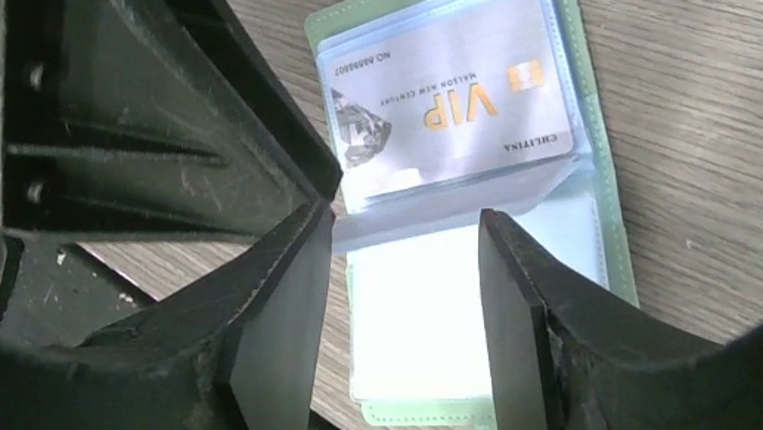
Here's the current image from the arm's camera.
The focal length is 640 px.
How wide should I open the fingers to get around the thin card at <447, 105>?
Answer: Close to 5.9 centimetres.
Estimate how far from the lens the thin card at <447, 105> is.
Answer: Somewhere near 22.0 centimetres.
